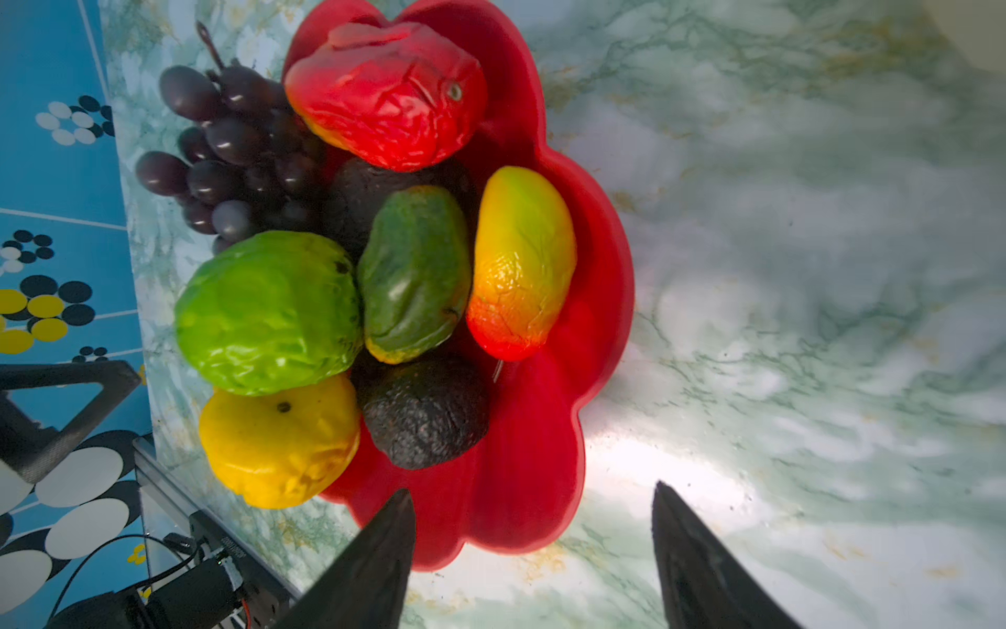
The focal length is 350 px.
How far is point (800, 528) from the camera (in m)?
0.142
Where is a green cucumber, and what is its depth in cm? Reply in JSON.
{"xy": [414, 272], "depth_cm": 11.4}
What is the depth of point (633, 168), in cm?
15.3
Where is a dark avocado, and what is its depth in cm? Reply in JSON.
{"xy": [428, 414], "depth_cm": 15.7}
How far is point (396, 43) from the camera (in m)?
0.109
